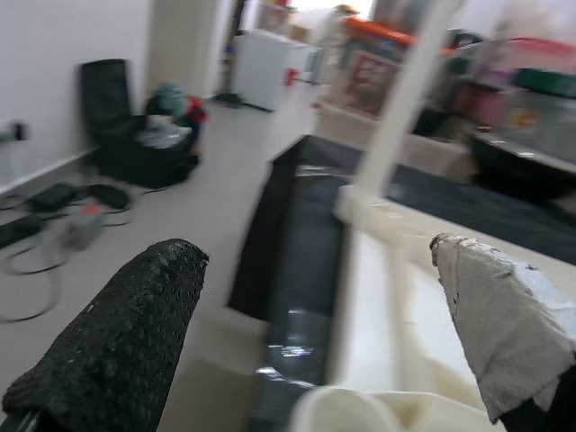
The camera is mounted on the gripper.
**If I'm looking through this camera, how far away is pixel column 138, row 337?
(A) 6.7cm (B) 14.4cm**
A

**I'm wondering how far pixel column 528, row 114 is from pixel column 532, row 388.
(A) 196.9cm (B) 111.7cm (C) 347.0cm**
B

**Does the camera see pixel column 532, row 388 at a greater distance than pixel column 381, row 50?
(A) No (B) Yes**
A

